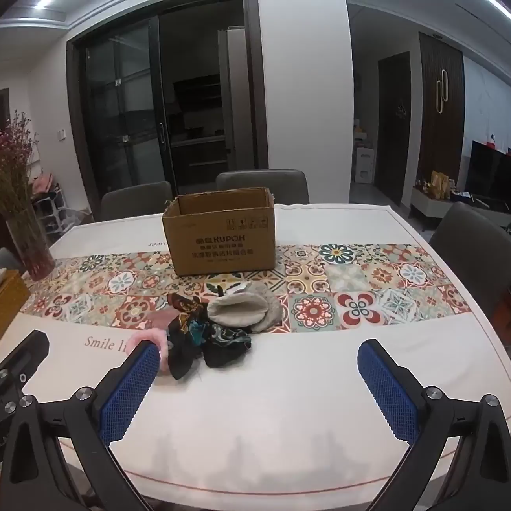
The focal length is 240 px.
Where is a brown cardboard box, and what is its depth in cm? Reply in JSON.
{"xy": [214, 231], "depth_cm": 48.3}
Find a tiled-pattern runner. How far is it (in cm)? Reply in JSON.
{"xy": [325, 286], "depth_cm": 49.6}
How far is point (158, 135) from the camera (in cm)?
148.1
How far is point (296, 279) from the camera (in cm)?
52.0
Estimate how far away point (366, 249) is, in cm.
60.3
